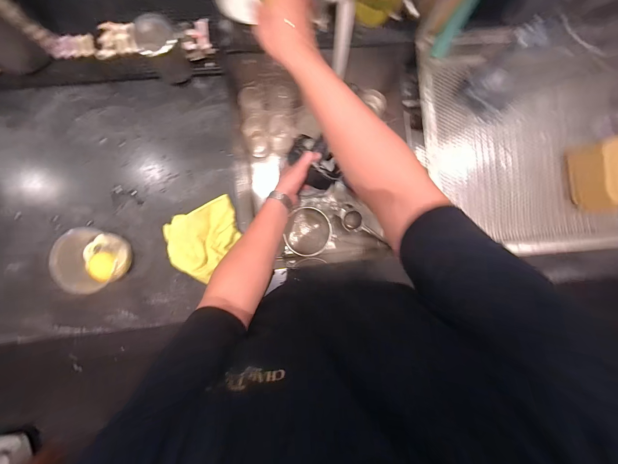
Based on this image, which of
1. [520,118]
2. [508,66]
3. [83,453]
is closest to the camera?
[508,66]

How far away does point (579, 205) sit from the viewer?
64.2 centimetres

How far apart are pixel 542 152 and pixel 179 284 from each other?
3.011 feet

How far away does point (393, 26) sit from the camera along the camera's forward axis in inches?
23.95

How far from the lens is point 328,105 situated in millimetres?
365

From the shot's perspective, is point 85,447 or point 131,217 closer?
point 131,217

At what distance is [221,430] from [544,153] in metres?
1.810

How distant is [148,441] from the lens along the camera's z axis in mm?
1290

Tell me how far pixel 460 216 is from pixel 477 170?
1.425 feet

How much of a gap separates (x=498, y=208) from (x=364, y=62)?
2.239 ft

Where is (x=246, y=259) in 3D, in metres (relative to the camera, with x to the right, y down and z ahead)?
(-0.104, 0.046, 0.436)

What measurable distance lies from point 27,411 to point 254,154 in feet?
5.716

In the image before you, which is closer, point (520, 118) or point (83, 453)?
point (520, 118)

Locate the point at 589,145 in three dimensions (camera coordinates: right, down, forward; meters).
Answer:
(0.693, -0.215, 0.645)

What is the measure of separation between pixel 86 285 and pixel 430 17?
88.4 centimetres

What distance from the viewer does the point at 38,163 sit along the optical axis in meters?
0.551

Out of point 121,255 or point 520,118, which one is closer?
point 121,255

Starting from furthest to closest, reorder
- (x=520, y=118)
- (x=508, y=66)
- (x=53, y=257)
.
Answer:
1. (x=520, y=118)
2. (x=508, y=66)
3. (x=53, y=257)

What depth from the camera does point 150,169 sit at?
1.815 ft

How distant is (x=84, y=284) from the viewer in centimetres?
52.2

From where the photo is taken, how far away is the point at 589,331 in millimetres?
230

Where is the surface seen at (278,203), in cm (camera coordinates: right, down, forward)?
(-6.0, -5.7, 51.1)

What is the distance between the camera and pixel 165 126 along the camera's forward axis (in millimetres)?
560
